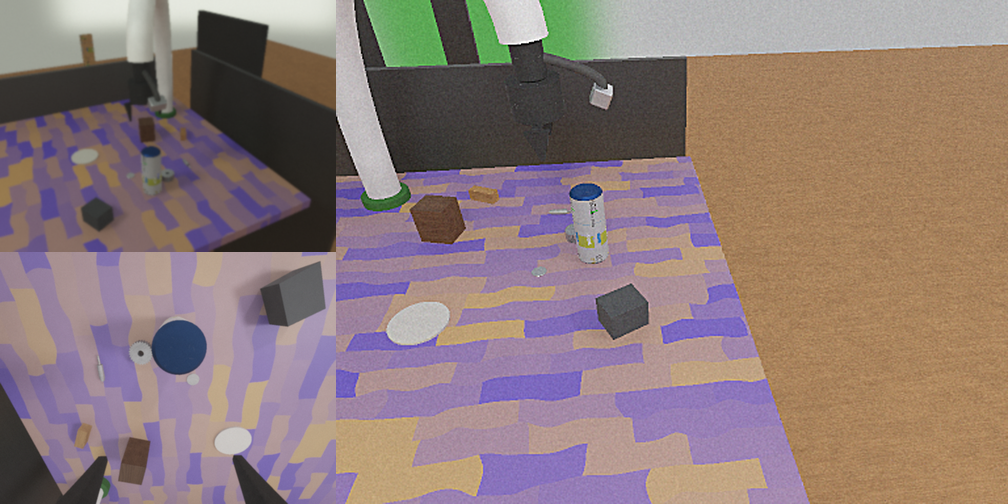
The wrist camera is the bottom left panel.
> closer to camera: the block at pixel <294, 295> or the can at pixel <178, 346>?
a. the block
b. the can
b
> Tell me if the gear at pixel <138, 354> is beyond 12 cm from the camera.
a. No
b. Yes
b
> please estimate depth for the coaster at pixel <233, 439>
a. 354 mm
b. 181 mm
a
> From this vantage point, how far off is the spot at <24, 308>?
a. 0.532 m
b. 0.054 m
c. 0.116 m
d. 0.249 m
d
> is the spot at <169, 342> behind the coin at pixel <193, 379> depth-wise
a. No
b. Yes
a
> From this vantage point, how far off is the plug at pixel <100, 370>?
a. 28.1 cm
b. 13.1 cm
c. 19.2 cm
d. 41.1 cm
a
